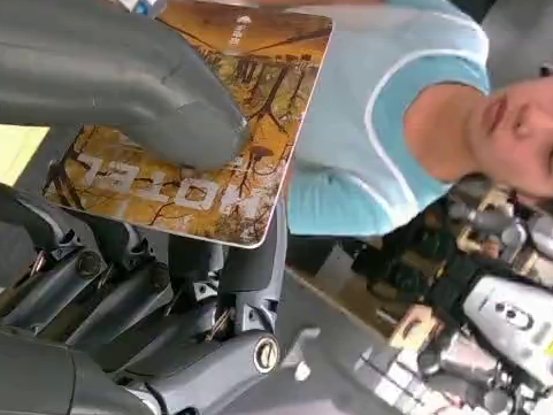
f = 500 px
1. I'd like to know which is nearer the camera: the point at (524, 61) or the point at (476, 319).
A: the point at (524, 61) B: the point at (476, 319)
B: the point at (476, 319)
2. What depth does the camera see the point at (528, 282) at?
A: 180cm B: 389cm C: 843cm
A: 180cm
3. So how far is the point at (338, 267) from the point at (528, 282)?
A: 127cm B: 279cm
A: 127cm
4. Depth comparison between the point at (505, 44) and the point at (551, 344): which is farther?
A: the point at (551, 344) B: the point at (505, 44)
B: the point at (505, 44)
